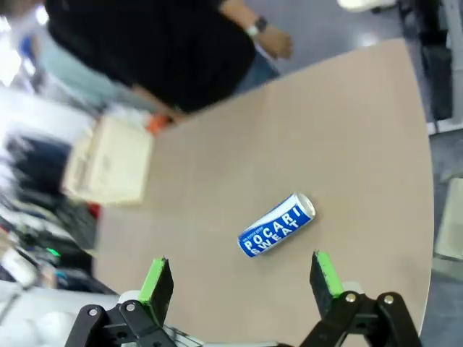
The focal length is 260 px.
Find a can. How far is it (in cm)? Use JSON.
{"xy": [294, 212], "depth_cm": 37.7}
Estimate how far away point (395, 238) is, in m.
0.303
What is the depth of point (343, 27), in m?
1.366
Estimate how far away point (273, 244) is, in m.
0.407
